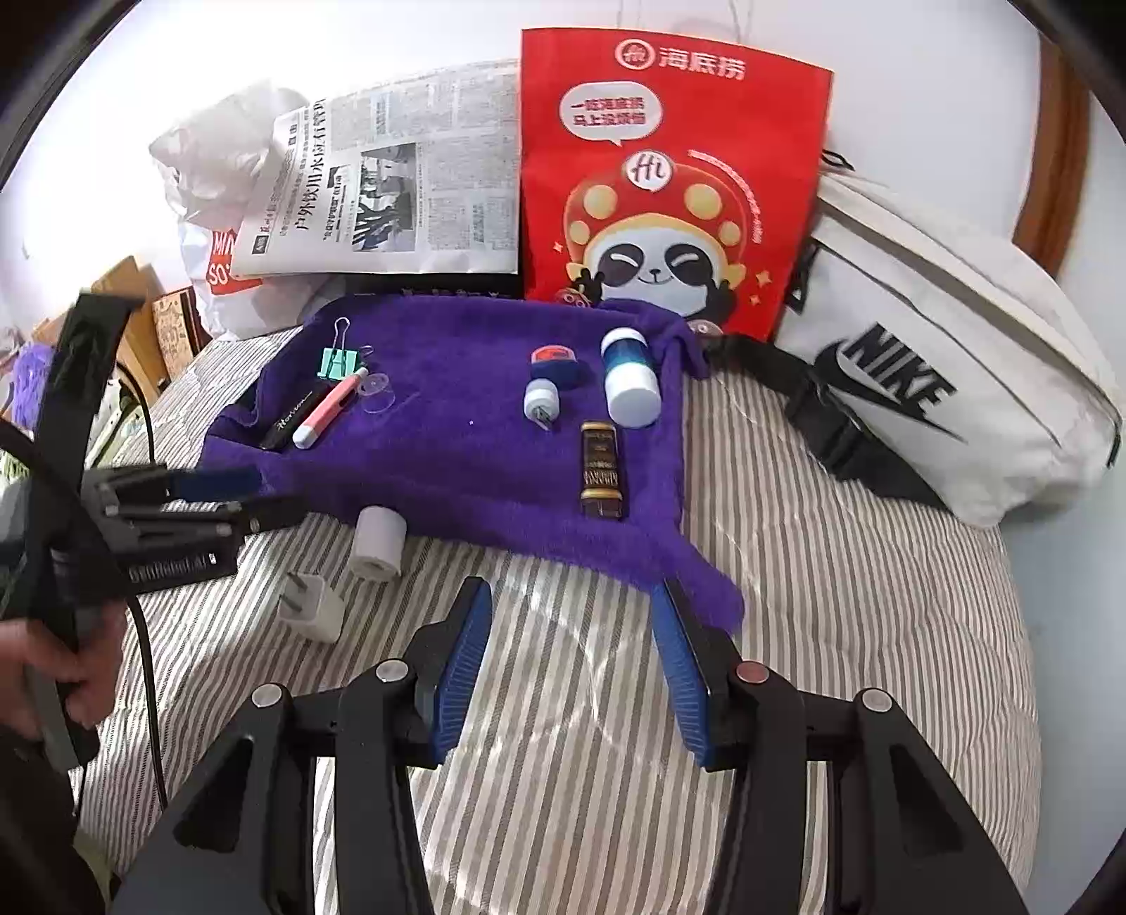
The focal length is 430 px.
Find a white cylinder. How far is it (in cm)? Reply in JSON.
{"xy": [631, 379], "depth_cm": 27.2}
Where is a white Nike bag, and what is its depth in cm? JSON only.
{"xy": [928, 322], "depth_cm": 21.3}
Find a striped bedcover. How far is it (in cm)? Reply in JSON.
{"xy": [572, 799], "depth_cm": 15.1}
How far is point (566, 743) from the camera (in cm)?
16.9
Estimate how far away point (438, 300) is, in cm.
35.0
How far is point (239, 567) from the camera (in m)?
0.22
